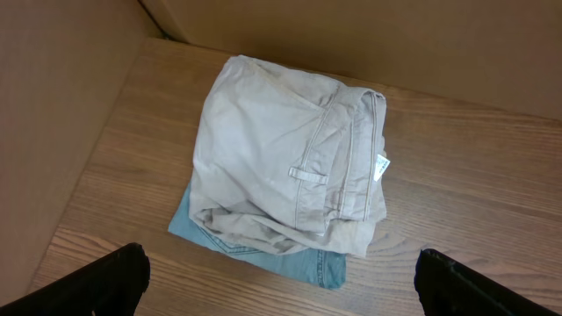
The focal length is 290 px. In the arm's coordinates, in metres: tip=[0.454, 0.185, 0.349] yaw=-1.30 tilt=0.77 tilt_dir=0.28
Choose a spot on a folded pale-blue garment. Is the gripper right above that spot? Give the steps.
Folded pale-blue garment: pixel (262, 254)
Where the gripper would land: (283, 254)
Error right in the image ≈ -0.029 m
Error up in the image ≈ -0.001 m
Image right, in the arm's axes = (cos(yaw), sin(yaw)) = (cos(-1.30), sin(-1.30)) = (0.267, -0.964)
Image up, in the arm's axes = (-sin(yaw), cos(yaw)) = (0.964, 0.267)
Move = error right × image right + error up × image up = -0.029 × (0.267, -0.964) + (-0.001) × (0.964, 0.267) = (-0.009, 0.028) m
Goal = tip + move = (0.454, 0.185) + (-0.009, 0.028) = (0.445, 0.213) m
Distance to move = √((-0.009)² + 0.028²) = 0.029 m
Lined up (within 0.02 m)? 0.029 ≥ 0.02, so no
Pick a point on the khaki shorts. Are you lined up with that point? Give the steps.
Khaki shorts: pixel (281, 158)
Where the gripper would land: (283, 254)
Error right in the image ≈ -0.004 m
Error up in the image ≈ 0.128 m
Image right, in the arm's axes = (cos(yaw), sin(yaw)) = (cos(-1.30), sin(-1.30)) = (0.267, -0.964)
Image up, in the arm's axes = (-sin(yaw), cos(yaw)) = (0.964, 0.267)
Move = error right × image right + error up × image up = -0.004 × (0.267, -0.964) + 0.128 × (0.964, 0.267) = (0.122, 0.038) m
Goal = tip + move = (0.454, 0.185) + (0.122, 0.038) = (0.576, 0.223) m
Distance to move = √(0.122² + 0.038²) = 0.128 m
Lined up (within 0.02 m)? 0.128 ≥ 0.02, so no
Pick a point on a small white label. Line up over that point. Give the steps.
Small white label: pixel (382, 167)
Where the gripper would land: (283, 254)
Error right in the image ≈ 0.144 m
Error up in the image ≈ 0.123 m
Image right, in the arm's axes = (cos(yaw), sin(yaw)) = (cos(-1.30), sin(-1.30)) = (0.267, -0.964)
Image up, in the arm's axes = (-sin(yaw), cos(yaw)) = (0.964, 0.267)
Move = error right × image right + error up × image up = 0.144 × (0.267, -0.964) + 0.123 × (0.964, 0.267) = (0.157, -0.106) m
Goal = tip + move = (0.454, 0.185) + (0.157, -0.106) = (0.611, 0.079) m
Distance to move = √(0.157² + (-0.106)²) = 0.189 m
Already lined up (within 0.02 m)? 0.189 ≥ 0.02, so no
